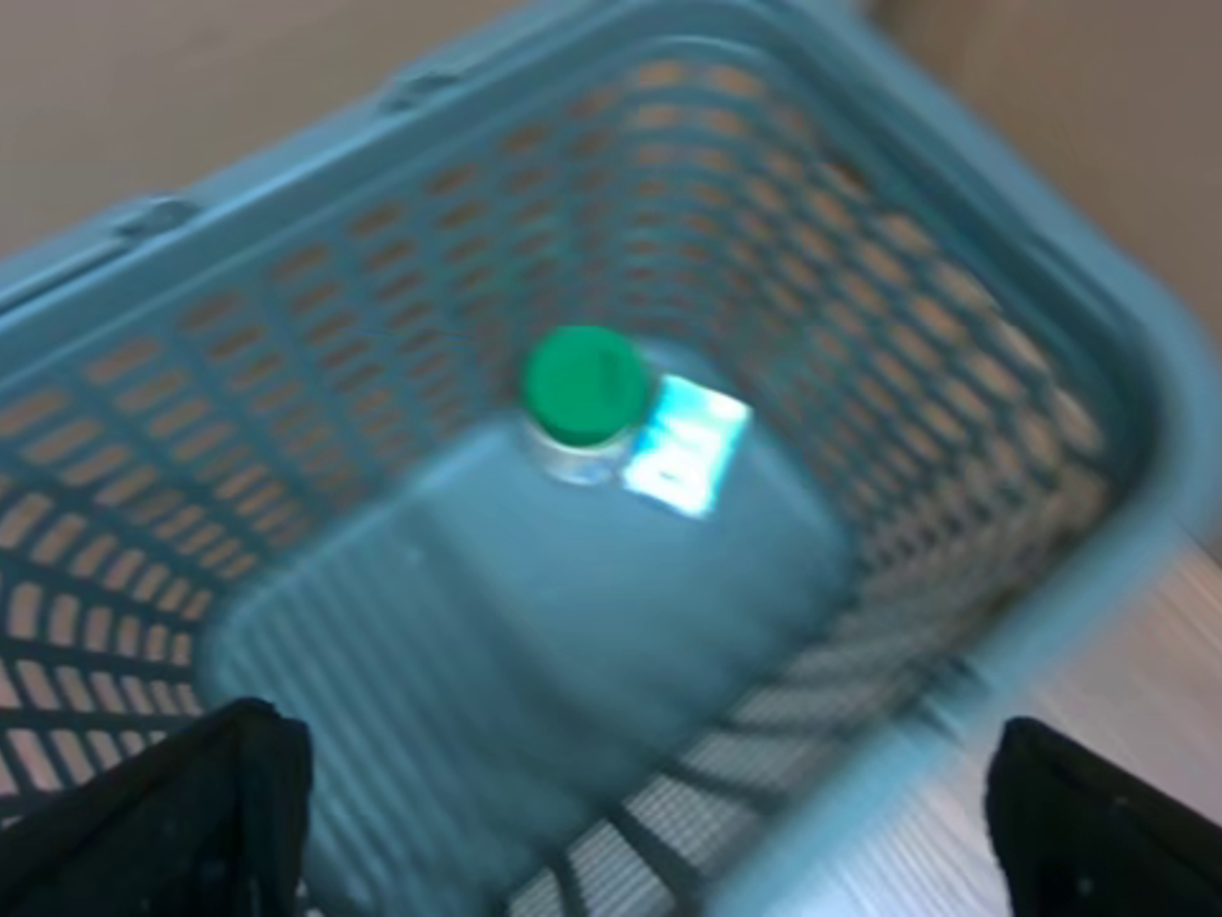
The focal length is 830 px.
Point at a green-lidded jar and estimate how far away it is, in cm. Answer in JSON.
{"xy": [591, 380], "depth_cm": 46.0}
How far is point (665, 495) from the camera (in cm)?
49.7
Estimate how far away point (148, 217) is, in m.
0.28
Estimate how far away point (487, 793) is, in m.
0.45
